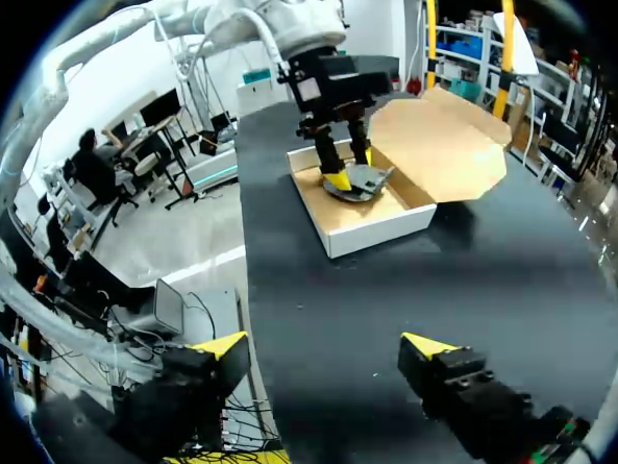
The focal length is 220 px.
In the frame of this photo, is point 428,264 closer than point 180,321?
Yes

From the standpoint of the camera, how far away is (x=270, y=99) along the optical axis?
245.6 centimetres

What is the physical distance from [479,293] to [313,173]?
31.1 centimetres

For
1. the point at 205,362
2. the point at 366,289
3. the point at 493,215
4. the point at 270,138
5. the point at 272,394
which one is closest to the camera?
the point at 205,362

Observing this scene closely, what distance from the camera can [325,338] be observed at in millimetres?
195

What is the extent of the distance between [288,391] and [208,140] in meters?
1.80

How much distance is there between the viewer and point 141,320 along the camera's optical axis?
2.312 ft

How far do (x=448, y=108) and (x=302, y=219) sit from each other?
0.997 ft

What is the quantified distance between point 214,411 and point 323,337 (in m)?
0.15

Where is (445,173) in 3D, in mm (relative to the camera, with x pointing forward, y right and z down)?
(235, 174, -80)

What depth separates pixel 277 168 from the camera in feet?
1.32

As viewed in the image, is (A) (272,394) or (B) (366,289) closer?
(A) (272,394)

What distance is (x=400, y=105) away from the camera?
325mm

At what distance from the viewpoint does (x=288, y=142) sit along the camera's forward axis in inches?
18.60

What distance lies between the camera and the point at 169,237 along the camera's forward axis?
58.35 inches

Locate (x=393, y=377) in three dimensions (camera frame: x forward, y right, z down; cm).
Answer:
(15.8, 7.7, 13.4)

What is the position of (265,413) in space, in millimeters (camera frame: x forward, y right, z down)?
(640, -191, 717)

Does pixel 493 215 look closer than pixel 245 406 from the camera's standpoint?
Yes

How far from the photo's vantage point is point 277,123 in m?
0.57

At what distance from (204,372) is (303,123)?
250mm

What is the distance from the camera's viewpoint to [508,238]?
0.23 meters

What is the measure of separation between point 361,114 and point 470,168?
0.16 meters

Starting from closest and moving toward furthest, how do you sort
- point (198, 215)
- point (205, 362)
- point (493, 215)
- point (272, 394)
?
point (205, 362) → point (272, 394) → point (493, 215) → point (198, 215)
